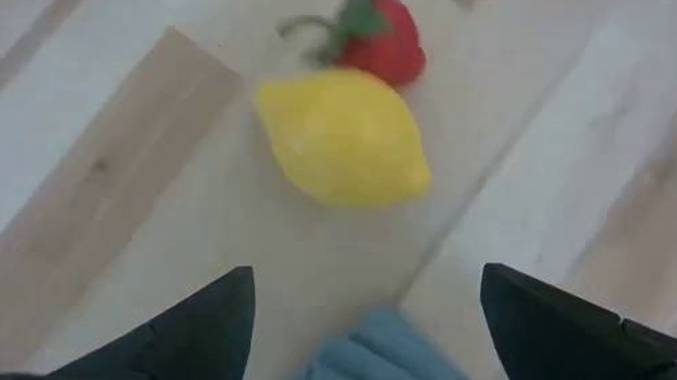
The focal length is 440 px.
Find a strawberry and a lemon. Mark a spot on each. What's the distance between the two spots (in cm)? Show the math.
Strawberry: at (376, 39), depth ≈ 14.0 cm
Lemon: at (343, 136), depth ≈ 12.8 cm
Offset in the image plane ≈ 3.5 cm
Depth offset = 14.0 - 12.8 = 1.2 cm
Distance = √(offset in the image plane² + depth offset²) = √(3.5² + 1.2²) = 3.7 cm
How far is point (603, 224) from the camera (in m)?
0.164
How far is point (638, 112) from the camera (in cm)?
16.8
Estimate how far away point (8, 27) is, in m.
0.168
